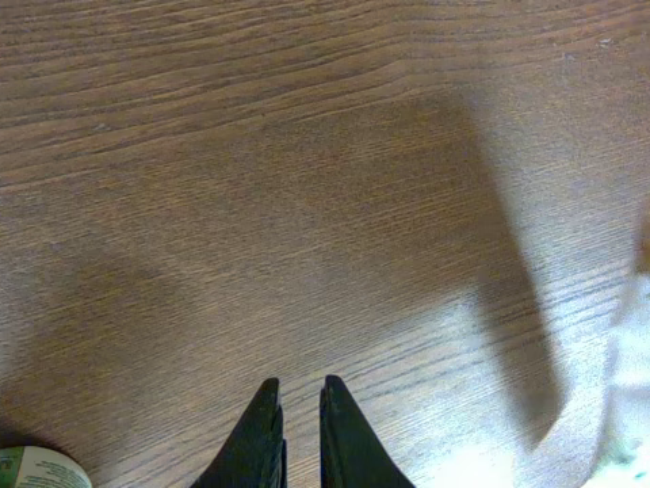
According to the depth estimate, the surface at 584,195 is 27.6 cm from the camera.
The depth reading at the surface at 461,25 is 22.3 cm.
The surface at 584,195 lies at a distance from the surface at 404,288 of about 13.2 cm.
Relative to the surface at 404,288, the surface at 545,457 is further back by 7.3 cm.
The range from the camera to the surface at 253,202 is 20.4 cm.
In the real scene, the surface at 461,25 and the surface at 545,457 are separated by 29.1 cm, point to point.
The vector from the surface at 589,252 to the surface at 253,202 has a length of 22.0 cm.
